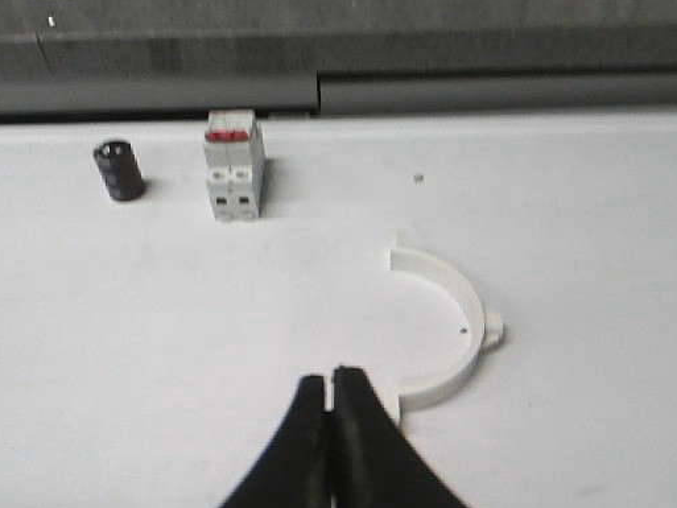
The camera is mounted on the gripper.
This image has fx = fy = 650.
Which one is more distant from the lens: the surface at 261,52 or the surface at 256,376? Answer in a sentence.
Comparing the surface at 261,52 with the surface at 256,376, the object at greater depth is the surface at 261,52.

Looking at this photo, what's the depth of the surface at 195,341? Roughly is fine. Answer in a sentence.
The surface at 195,341 has a depth from the camera of 439 mm.

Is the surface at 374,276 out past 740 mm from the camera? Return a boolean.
False

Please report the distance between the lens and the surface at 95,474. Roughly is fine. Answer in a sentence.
By my estimate, the surface at 95,474 is 378 mm from the camera.

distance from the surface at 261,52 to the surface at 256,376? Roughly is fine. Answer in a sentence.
From the surface at 261,52 to the surface at 256,376 it is 273 mm.

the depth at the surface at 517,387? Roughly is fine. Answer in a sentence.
From the viewpoint of this photo, the surface at 517,387 is 408 mm away.

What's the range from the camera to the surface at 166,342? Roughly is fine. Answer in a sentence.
Looking through the camera, the surface at 166,342 is about 438 mm away.

